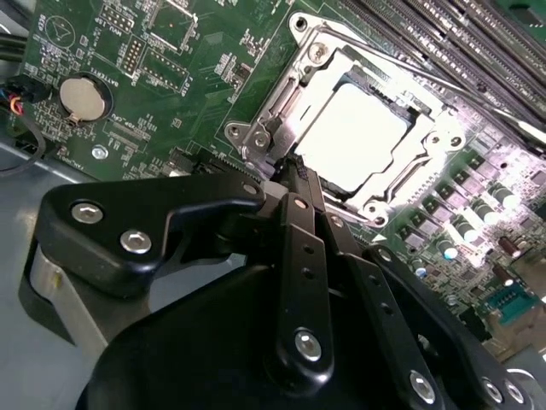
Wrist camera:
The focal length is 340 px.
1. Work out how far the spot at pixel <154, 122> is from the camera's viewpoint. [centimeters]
About 16.5 cm.
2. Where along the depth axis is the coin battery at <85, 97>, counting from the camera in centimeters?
Depth: 15.2 cm.
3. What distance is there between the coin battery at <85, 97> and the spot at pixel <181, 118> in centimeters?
Roughly 4.3 cm in a straight line.
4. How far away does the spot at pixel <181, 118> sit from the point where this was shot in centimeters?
It's roughly 16.3 cm from the lens.
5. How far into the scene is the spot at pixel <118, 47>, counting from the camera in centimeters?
The spot at pixel <118, 47> sits about 14.8 cm away.
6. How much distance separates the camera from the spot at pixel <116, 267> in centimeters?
Depth: 6.8 cm.
